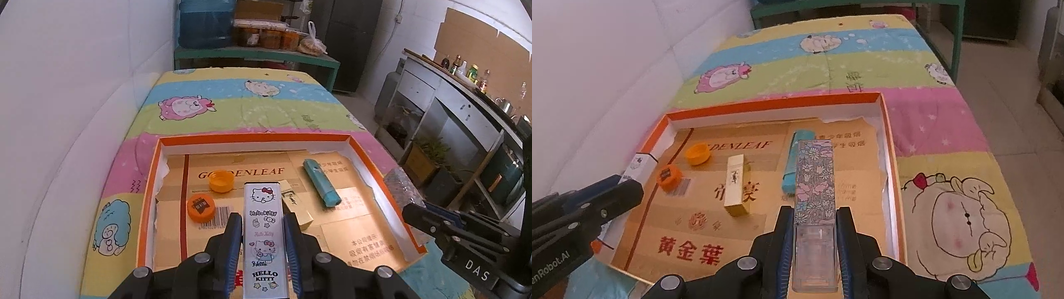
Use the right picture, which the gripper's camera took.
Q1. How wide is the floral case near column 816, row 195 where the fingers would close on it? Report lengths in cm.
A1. Probably around 1.9 cm.

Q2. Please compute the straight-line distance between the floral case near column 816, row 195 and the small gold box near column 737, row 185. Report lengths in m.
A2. Somewhere around 0.126 m.

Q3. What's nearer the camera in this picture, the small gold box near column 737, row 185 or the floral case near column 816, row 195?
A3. Closer: the floral case

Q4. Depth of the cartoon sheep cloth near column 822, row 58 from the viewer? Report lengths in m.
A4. It's 0.438 m away.

